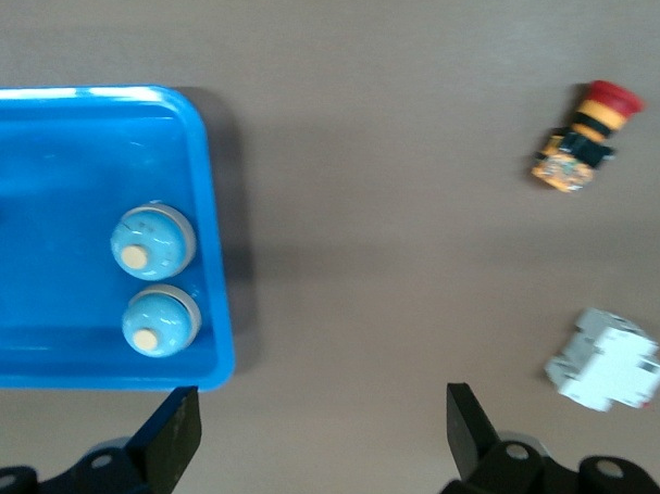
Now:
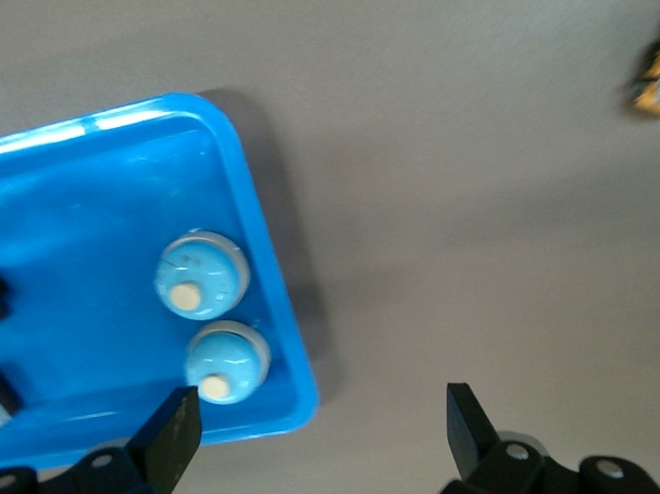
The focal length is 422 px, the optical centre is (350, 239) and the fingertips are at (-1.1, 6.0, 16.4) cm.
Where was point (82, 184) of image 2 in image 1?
[63, 141]
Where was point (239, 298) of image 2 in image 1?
[182, 267]
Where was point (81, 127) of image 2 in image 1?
[71, 95]
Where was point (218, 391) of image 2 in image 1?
[147, 343]
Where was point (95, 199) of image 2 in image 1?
[72, 157]
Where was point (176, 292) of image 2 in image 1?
[127, 252]
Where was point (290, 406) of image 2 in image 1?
[209, 369]
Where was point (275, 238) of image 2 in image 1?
[223, 222]
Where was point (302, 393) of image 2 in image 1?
[221, 360]
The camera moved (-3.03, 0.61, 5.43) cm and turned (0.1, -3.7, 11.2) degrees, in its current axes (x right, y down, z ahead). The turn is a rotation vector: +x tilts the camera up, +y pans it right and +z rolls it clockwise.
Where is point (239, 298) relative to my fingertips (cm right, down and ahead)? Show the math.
In image 1: (182, 267)
Lens distortion: small
Without the rotation = (182, 267) rotated by (-0.1, 3.7, -11.2) degrees = (221, 296)
Parallax in x = 221 − 239 = -18 px
Pixels from centre = 221 − 350 = -129 px
Depth = (focal length × move right − pixels from centre × move ahead) / parallax = (422 × (-3.03) − (-129) × 5.43) / (-18) = (-1278.66 − (-700.47)) / (-18) = -578.19 / (-18) = 32.1 cm
Right of the camera = (x − centre x) × depth / focal length = (239 − 350) × 32.1 / 422 = -8.4 cm
Down from the camera = (y − centre y) × depth / focal length = (298 − 239) × 32.1 / 422 = 4.5 cm
Offset = (right, down, depth) − fingertips = (-8.4, 4.5, 32.1) − (-1.1, 6.0, 16.4) = (-7.3, -1.5, 15.7) cm
Between the fingers? no
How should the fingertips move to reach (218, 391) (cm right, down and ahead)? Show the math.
In image 1: (147, 343)
Lens distortion: small
Without the rotation = (147, 343) rotated by (-0.1, 3.7, -11.2) degrees = (203, 375)
Parallax in y = 375 − 391 = -16 px
Pixels from centre = 375 − 239 = 136 px
Depth = (focal length × move down − pixels from centre × move ahead) / parallax = (422 × 0.61 − 136 × 5.43) / (-16) = (257.42 − 738.48) / (-16) = -481.06 / (-16) = 30.1 cm
Right of the camera = (x − centre x) × depth / focal length = (218 − 350) × 30.1 / 422 = -9.4 cm
Down from the camera = (y − centre y) × depth / focal length = (391 − 239) × 30.1 / 422 = 10.8 cm
Offset = (right, down, depth) − fingertips = (-9.4, 10.8, 30.1) − (-1.1, 6.0, 16.4) = (-8.3, 4.8, 13.7) cm
Between the fingers? no
